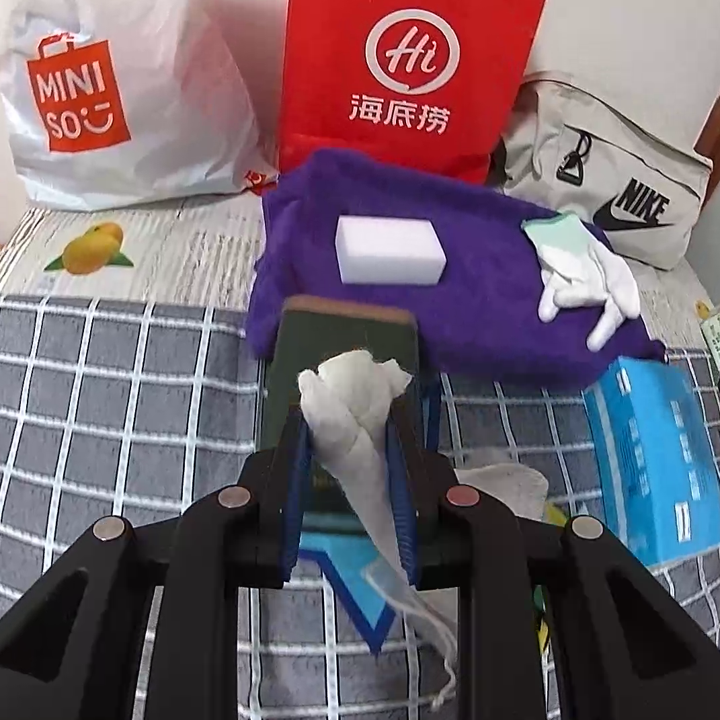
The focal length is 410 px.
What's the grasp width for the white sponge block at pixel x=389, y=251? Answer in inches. 2.2 inches
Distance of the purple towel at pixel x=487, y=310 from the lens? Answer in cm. 32.8 centimeters
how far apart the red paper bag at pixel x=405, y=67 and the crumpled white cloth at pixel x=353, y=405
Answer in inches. 13.0 inches
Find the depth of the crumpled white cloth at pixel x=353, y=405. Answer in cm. 11.0 centimeters
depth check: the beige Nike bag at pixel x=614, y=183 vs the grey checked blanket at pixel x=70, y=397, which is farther The beige Nike bag
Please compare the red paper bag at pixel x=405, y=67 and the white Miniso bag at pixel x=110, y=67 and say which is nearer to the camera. The white Miniso bag
